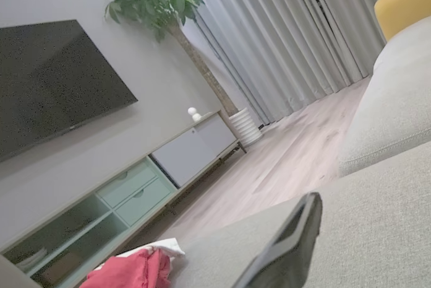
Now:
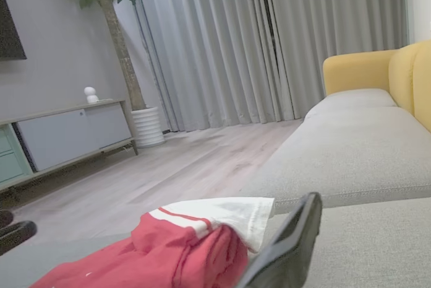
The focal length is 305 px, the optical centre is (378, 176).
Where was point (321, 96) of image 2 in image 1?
[382, 44]
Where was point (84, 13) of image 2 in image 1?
[162, 45]
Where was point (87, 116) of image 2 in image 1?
[198, 132]
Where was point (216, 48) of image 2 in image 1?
[274, 34]
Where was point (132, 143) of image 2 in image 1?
[239, 144]
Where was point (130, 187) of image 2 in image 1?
[249, 180]
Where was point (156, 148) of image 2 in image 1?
[258, 143]
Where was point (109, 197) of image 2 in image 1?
[238, 192]
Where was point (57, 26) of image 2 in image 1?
[148, 64]
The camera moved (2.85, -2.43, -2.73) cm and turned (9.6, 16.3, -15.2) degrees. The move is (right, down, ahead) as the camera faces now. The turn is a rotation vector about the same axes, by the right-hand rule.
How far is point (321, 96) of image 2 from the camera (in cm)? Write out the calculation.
Match in image 1: (382, 44)
Lens distortion: small
Without the rotation = (382, 44) rotated by (-9.6, -16.3, 15.2) degrees = (324, 93)
Disparity in x = 324 - 321 = 3 px, too small to triangulate
Depth by eye ~ 368.8 cm
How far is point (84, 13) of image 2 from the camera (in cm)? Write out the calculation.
Match in image 1: (162, 45)
Lens distortion: too large to triangulate
Depth by eye ~ 261.1 cm
